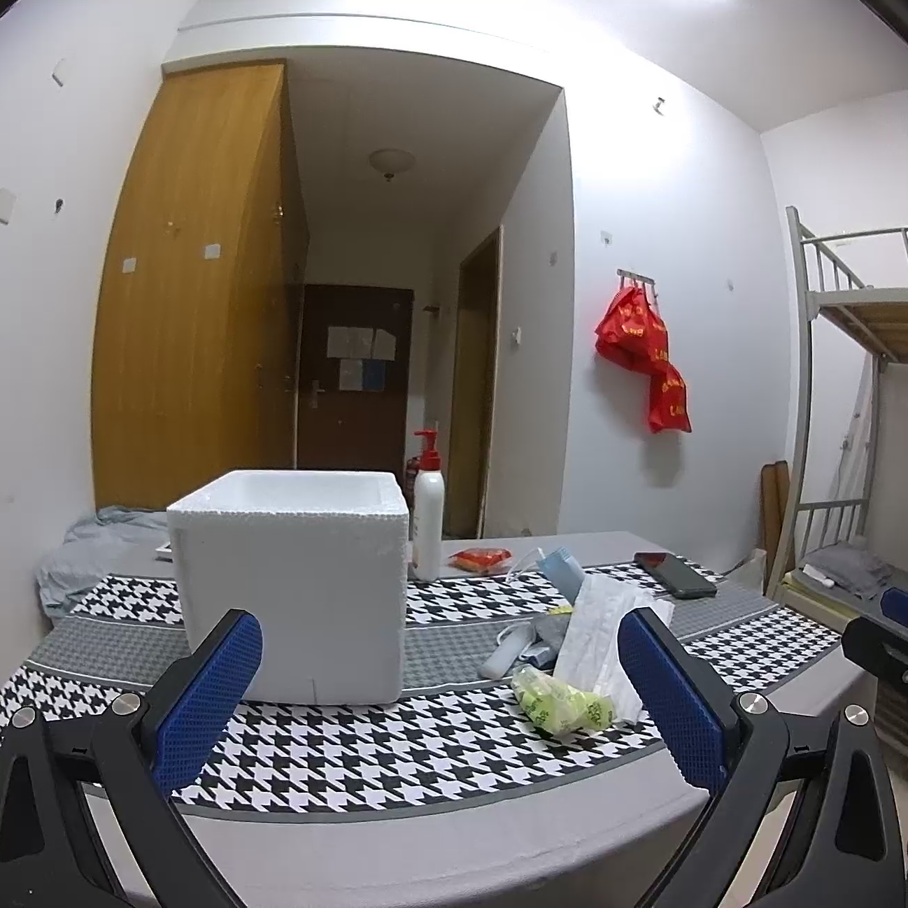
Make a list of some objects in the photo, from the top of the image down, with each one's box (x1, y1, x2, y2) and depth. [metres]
1. brown door: [91, 64, 302, 508], 1.298 m
2. brown door: [444, 232, 499, 538], 2.893 m
3. brown door: [297, 285, 413, 480], 3.845 m
4. red plastic bag: [596, 285, 668, 374], 1.414 m
5. red plastic bag: [648, 363, 692, 434], 1.550 m
6. white pump bottle: [412, 430, 445, 581], 0.546 m
7. white styrofoam box: [167, 470, 408, 704], 0.275 m
8. gray cloth: [36, 506, 168, 620], 1.059 m
9. blue face mask: [539, 547, 585, 604], 0.404 m
10. red snack packet: [449, 548, 512, 574], 0.599 m
11. black smartphone: [634, 553, 717, 600], 0.543 m
12. white tissue: [554, 574, 674, 724], 0.335 m
13. green plastic wrapper: [511, 665, 614, 737], 0.278 m

